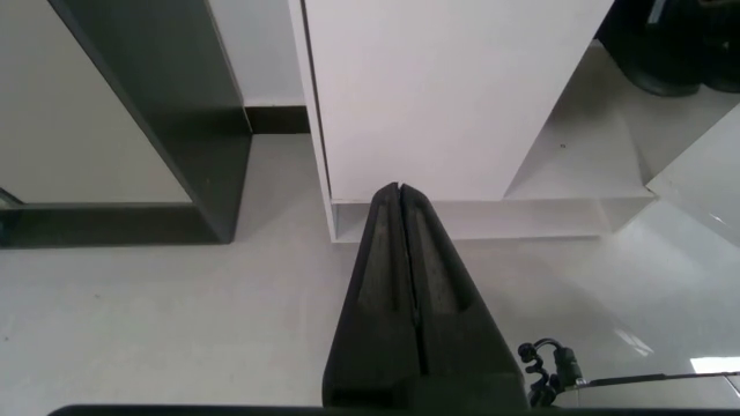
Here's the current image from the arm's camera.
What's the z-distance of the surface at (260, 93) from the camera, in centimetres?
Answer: Approx. 65.3 centimetres.
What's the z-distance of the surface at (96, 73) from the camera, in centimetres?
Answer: Approx. 31.5 centimetres.
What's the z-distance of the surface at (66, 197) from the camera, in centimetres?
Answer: Approx. 47.3 centimetres.
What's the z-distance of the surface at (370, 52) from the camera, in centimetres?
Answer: Approx. 30.7 centimetres.
